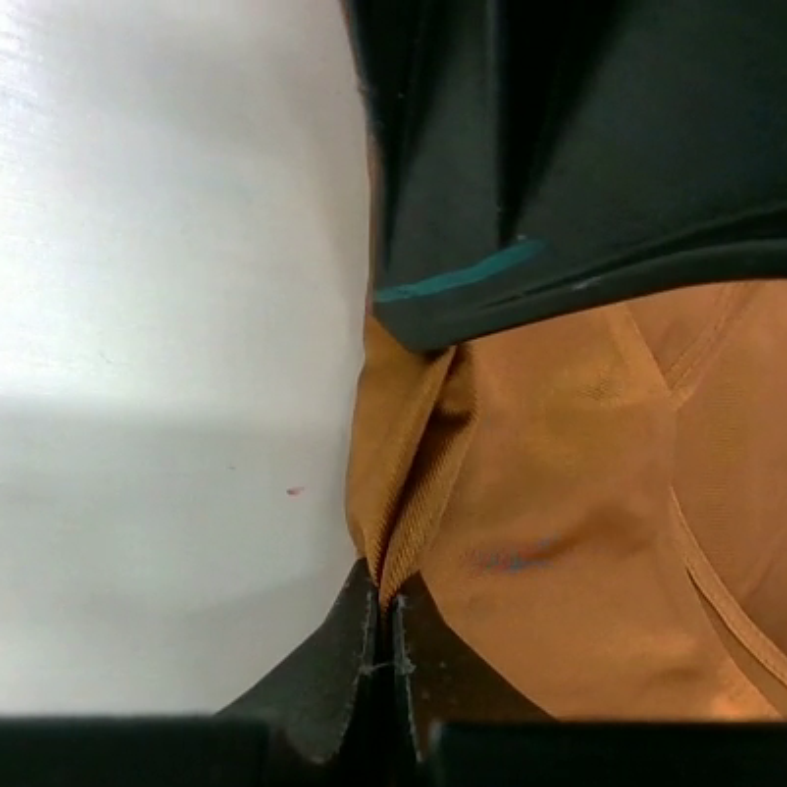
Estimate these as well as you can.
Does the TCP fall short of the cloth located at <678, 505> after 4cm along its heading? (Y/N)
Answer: Y
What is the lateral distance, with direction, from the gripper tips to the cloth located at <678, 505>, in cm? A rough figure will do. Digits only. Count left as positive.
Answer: -8
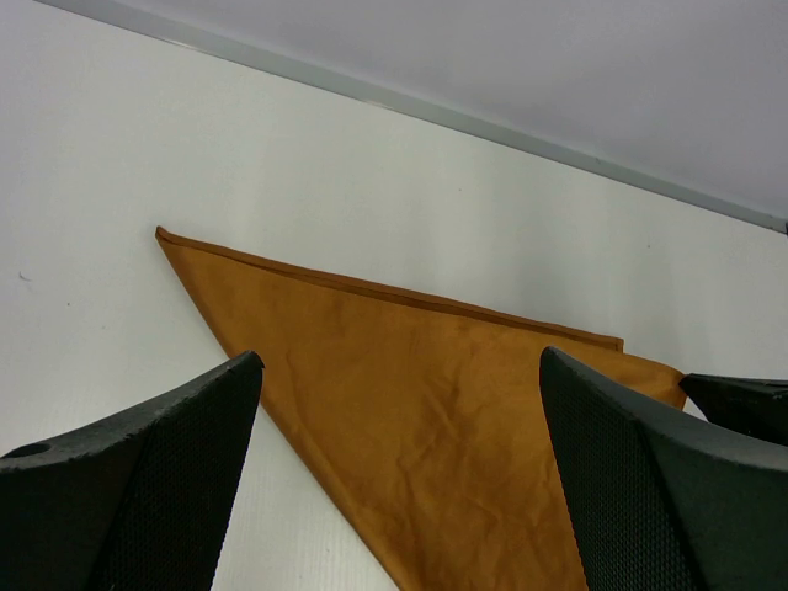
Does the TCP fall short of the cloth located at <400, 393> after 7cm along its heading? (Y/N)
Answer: Y
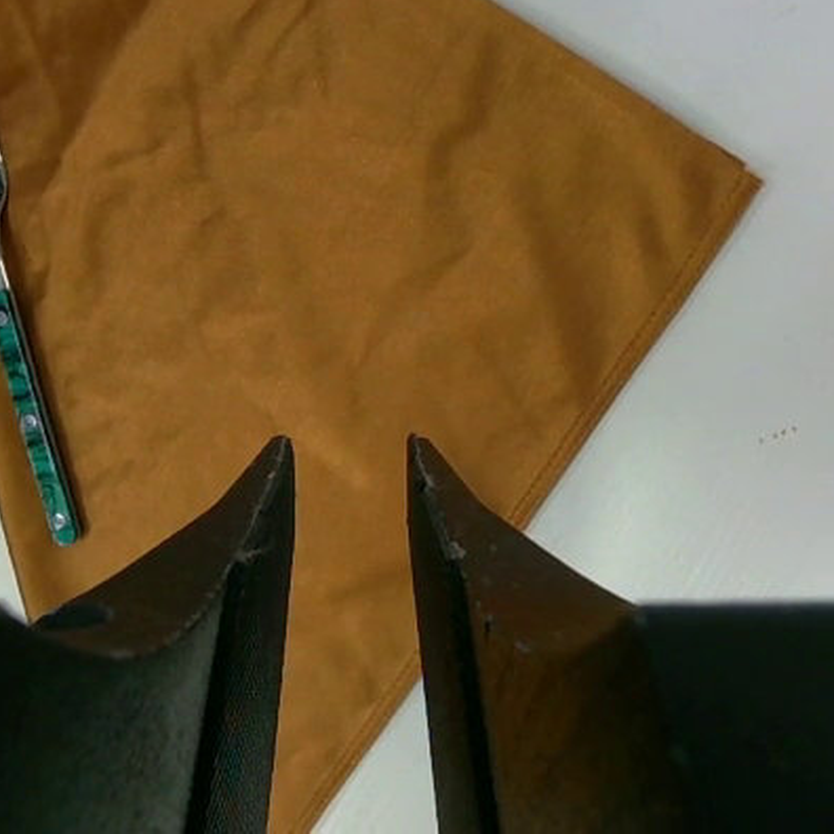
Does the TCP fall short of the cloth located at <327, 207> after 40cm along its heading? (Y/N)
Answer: N
